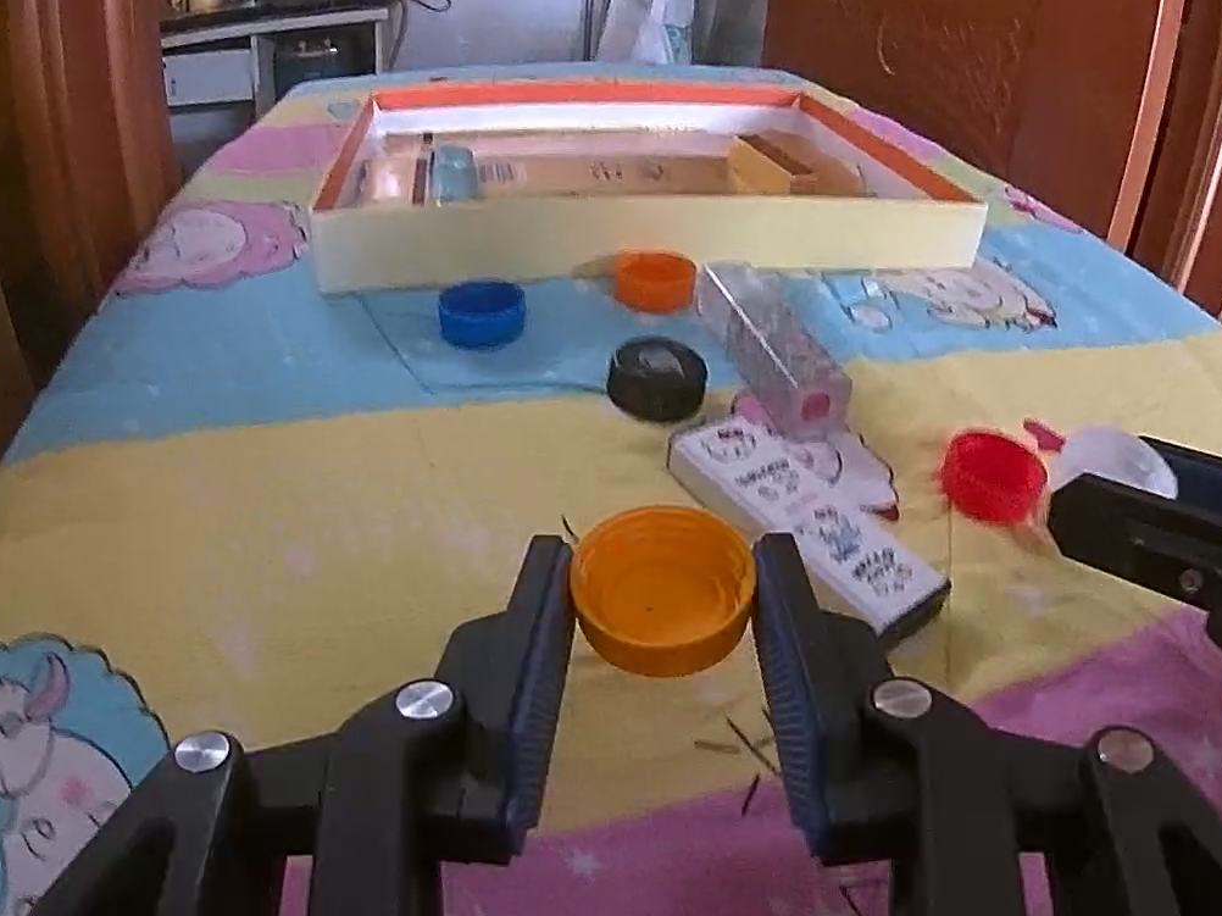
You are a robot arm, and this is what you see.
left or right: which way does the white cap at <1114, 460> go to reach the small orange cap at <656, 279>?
left
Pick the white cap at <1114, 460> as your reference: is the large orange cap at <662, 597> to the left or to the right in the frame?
left
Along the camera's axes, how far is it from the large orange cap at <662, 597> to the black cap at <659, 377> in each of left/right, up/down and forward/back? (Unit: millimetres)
left 2 mm, up 33 mm and forward 103 mm
